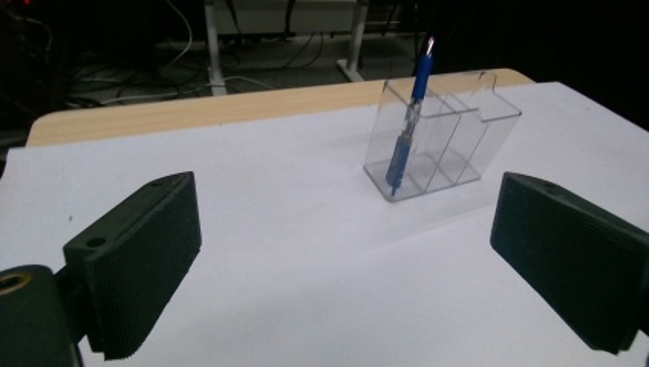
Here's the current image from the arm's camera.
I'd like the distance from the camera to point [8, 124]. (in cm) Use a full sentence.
Point [8, 124] has a depth from the camera of 124.7 cm.
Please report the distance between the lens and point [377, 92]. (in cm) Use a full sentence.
The distance between the lens and point [377, 92] is 52.7 cm.
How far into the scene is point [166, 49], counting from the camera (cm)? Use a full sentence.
The distance between the lens and point [166, 49] is 190.5 cm.
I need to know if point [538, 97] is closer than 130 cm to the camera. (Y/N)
Y
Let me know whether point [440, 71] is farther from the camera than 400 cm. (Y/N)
N
